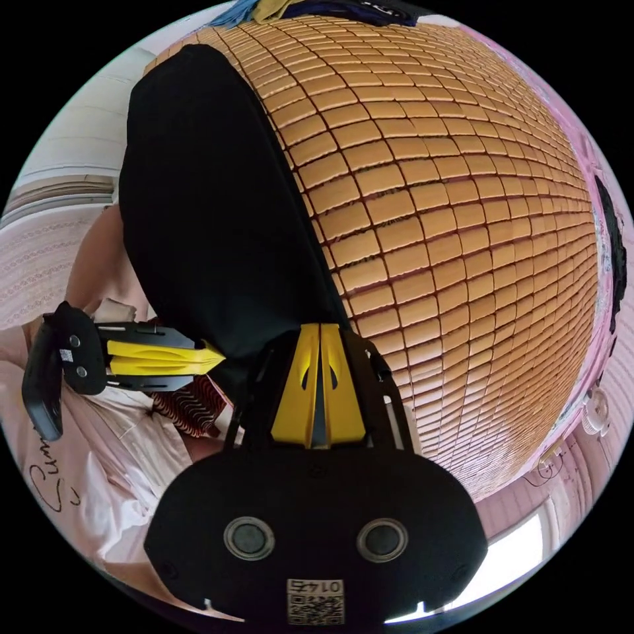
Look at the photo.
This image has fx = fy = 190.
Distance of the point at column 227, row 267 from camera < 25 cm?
Yes
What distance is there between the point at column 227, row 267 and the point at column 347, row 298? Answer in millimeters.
99 mm
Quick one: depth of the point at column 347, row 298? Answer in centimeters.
Depth: 14.6 cm.
